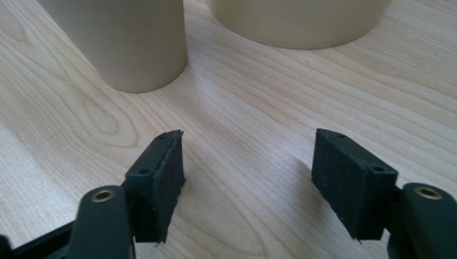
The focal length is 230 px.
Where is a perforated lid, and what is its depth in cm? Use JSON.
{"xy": [296, 21], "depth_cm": 13.3}
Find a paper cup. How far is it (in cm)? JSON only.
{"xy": [129, 43], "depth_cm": 10.3}
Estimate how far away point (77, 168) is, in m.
0.109
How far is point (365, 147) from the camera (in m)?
0.114
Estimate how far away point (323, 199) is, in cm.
10.2
